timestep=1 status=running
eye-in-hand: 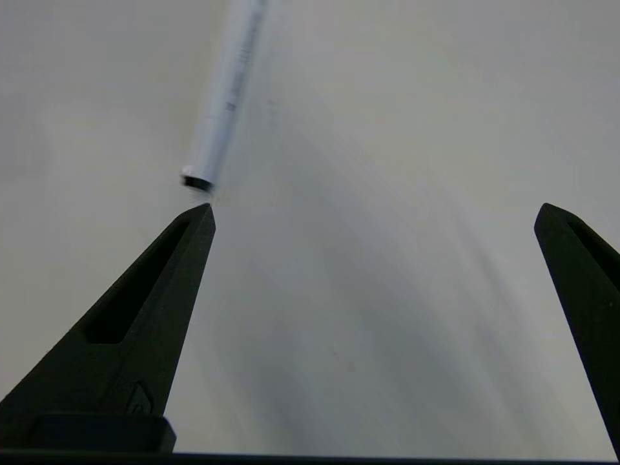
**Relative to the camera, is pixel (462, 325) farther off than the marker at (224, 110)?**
No

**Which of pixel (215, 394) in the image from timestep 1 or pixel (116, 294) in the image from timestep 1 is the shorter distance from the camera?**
It looks like pixel (116, 294) in the image from timestep 1 is nearer.

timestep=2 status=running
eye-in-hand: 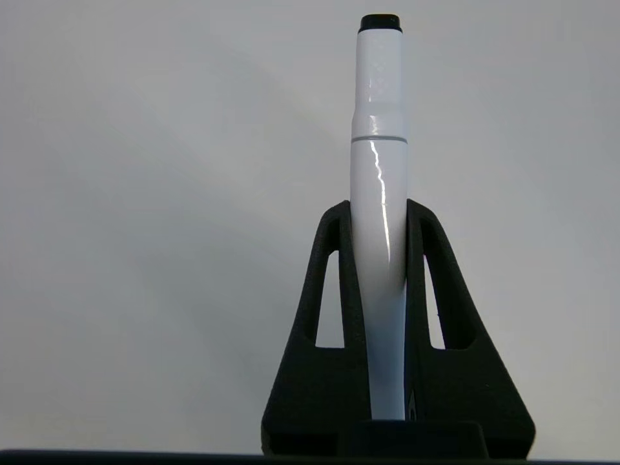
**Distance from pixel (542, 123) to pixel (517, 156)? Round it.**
Somewhere around 1 inch.

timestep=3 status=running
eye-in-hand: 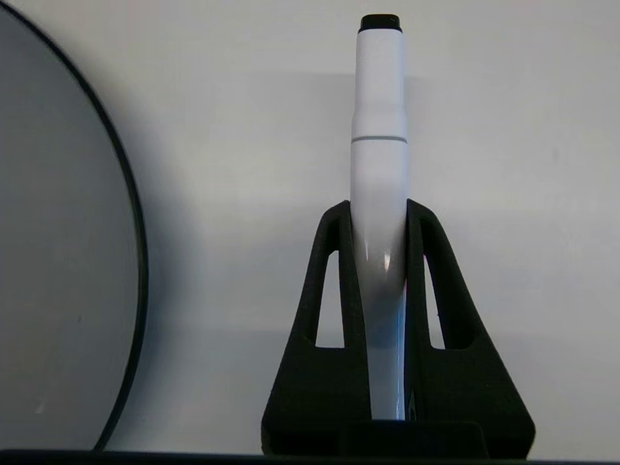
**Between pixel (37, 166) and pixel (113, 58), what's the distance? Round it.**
Just about 2 inches.

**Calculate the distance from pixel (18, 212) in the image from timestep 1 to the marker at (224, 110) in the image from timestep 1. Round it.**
Best guess: 5 inches.

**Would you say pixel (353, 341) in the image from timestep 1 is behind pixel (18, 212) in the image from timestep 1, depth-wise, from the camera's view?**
No

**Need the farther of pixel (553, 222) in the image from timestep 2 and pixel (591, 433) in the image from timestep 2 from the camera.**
Pixel (553, 222) in the image from timestep 2 is the more distant one.

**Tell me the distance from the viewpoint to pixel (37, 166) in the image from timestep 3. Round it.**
Close to 7 inches.

